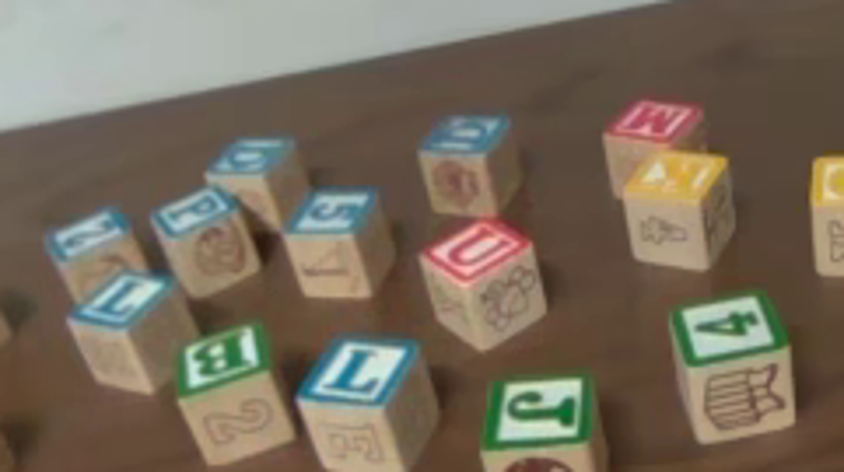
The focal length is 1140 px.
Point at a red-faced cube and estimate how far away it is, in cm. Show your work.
Location: (485, 274)
Endpoints: (456, 231), (514, 331)
Size in pixels = √((514 − 456)² + (331 − 231)²) = 116 px
Real size ≈ 4.0 cm
Distance from the camera = focal length × real size ÷ size in pixels = 1140 × 4.0 ÷ 116 = 39.3 cm
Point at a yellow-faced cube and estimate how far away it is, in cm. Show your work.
Location: (677, 204)
Endpoints: (679, 152), (679, 267)
Size in pixels = 267 − 152 = 115 px
Real size ≈ 4.2 cm
Distance from the camera = focal length × real size ÷ size in pixels = 1140 × 4.2 ÷ 115 = 41.6 cm
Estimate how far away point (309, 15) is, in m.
0.618
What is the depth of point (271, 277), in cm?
45.9
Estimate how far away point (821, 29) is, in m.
0.559
